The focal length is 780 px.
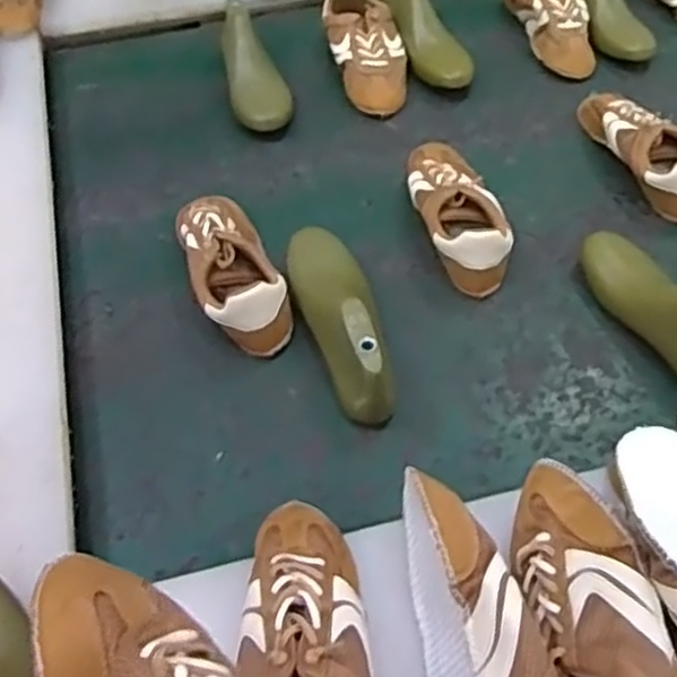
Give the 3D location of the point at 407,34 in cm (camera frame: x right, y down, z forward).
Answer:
(9.6, -42.3, 107.2)

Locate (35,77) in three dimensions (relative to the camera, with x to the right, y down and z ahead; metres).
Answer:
(-0.398, -0.343, 1.014)

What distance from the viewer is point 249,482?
2.289ft

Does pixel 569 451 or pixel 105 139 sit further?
pixel 105 139

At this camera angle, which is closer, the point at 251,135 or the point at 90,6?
the point at 251,135

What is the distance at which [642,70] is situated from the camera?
3.544 ft

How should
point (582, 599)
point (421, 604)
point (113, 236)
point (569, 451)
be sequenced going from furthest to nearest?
point (113, 236), point (569, 451), point (421, 604), point (582, 599)

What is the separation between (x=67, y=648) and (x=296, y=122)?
78.5 cm

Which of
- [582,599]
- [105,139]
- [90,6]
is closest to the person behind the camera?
[582,599]

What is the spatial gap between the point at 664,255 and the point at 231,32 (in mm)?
629

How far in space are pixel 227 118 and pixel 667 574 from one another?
768 mm

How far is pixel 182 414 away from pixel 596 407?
1.292ft

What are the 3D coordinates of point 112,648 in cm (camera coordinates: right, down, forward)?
(-10.2, 14.0, 35.4)

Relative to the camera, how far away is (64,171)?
3.126 feet

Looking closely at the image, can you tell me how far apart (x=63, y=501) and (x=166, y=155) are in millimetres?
488

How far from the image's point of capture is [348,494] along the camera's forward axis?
67.4 cm

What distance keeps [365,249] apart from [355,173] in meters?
0.130

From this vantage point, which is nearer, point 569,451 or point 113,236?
point 569,451

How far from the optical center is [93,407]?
0.751m

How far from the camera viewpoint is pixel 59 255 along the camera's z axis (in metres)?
0.858

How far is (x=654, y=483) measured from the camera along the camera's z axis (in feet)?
1.768

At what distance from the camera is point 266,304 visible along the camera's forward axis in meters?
0.746

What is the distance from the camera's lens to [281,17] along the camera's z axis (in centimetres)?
114.2
